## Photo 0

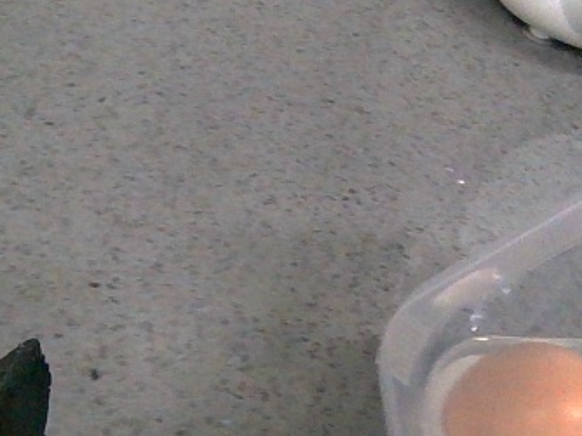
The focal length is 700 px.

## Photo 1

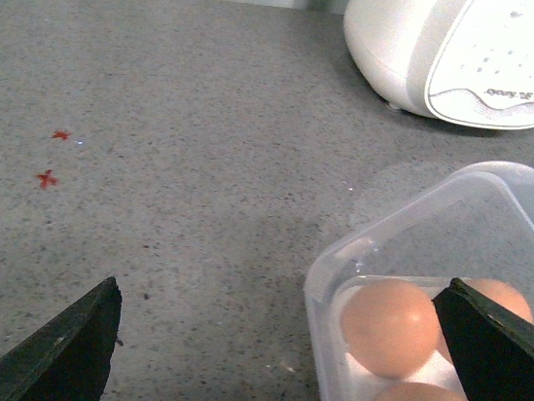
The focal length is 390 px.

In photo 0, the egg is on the right.
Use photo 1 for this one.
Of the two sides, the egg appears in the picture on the right.
